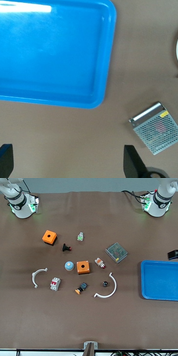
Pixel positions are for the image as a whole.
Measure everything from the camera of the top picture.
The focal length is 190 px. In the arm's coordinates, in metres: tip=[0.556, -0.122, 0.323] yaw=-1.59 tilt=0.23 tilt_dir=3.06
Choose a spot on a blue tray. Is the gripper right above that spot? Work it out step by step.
Blue tray: at (40, 45)
Where the gripper would land: (77, 68)
Gap right in the picture: about -0.090 m
Gap up in the picture: about 0.057 m
Picture right, in the arm's axes = (cos(yaw), sin(yaw)) = (cos(-1.59), sin(-1.59)) = (-0.019, -1.000)
Picture up, in the arm's axes = (-sin(yaw), cos(yaw)) = (1.000, -0.019)
Move = gap right * picture right + gap up * picture up = -0.090 * (-0.019, -1.000) + 0.057 * (1.000, -0.019) = (0.059, 0.089) m
Target = tip + move = (0.556, -0.122) + (0.059, 0.089) = (0.615, -0.033) m
Length of the move = sqrt(0.059^2 + 0.089^2) = 0.107 m
Lined up (within 0.02 m)? 0.107 >= 0.02, so no
